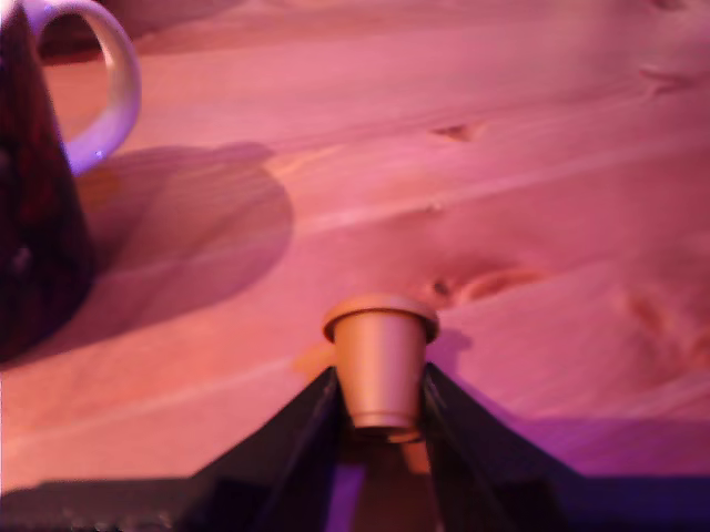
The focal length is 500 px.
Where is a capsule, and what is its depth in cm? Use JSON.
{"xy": [378, 359], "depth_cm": 11.8}
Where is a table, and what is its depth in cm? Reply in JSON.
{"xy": [531, 166], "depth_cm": 21.2}
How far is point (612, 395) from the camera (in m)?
0.144
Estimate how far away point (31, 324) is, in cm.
12.9
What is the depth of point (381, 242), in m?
0.174
